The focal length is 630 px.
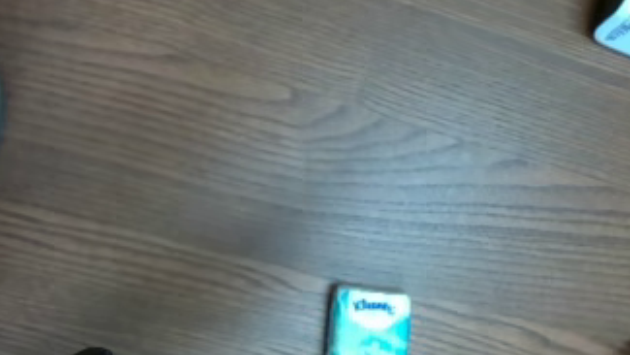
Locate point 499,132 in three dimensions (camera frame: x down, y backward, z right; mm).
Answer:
(-34, -468, 142)

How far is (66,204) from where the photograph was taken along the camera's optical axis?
0.441 meters

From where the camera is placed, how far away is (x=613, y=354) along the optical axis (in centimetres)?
46.2

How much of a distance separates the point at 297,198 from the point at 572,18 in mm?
264

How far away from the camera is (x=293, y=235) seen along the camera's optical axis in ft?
1.478

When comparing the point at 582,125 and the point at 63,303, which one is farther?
the point at 582,125

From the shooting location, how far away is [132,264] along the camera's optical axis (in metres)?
0.441

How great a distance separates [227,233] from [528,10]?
0.936 feet

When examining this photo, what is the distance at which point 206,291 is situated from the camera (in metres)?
0.443

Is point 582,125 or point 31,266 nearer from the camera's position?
point 31,266

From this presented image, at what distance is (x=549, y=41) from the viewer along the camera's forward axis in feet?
1.569

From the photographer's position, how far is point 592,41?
48.1 cm

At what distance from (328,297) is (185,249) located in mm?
102

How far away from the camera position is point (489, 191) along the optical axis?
464 millimetres

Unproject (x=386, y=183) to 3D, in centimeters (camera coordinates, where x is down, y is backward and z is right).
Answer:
(0.4, -45.8, 5.3)

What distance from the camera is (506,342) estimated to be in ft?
1.498

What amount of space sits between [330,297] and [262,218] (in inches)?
2.87

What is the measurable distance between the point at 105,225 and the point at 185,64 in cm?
11.9

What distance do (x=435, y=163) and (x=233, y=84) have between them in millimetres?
155

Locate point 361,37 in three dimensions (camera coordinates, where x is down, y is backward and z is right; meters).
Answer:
(-0.103, -0.466, 0.036)
